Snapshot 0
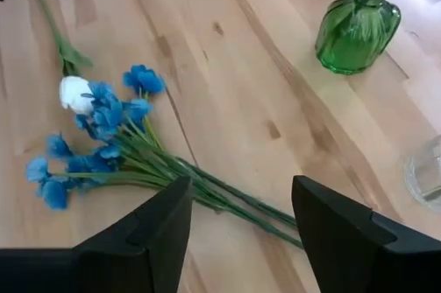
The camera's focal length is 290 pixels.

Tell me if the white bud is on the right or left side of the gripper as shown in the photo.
Left.
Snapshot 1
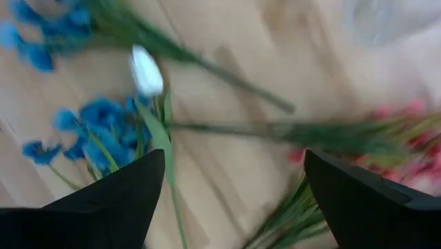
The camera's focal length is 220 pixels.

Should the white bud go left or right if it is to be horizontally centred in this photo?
Right.
